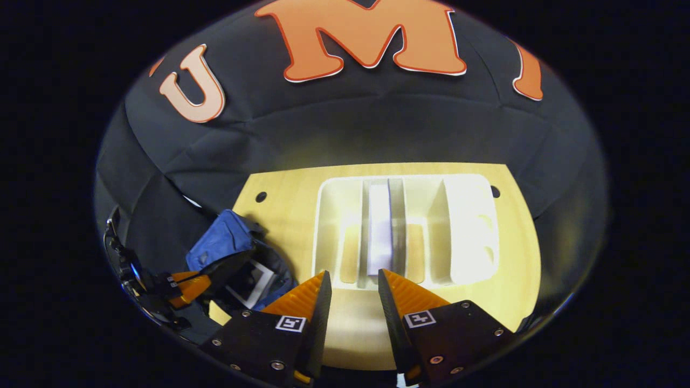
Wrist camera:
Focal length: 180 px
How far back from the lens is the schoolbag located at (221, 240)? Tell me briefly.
Roughly 41.4 cm.
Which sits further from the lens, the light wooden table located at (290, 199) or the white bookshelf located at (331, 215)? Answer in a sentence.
I think the light wooden table.
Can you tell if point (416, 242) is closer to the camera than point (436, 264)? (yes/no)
no
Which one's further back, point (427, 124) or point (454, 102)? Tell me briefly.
Point (427, 124), I'd say.
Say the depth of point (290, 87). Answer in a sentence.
It's roughly 27.6 cm from the lens.
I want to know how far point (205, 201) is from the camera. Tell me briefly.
Looks like 67.3 cm.
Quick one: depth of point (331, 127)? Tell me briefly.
Close to 40.7 cm.
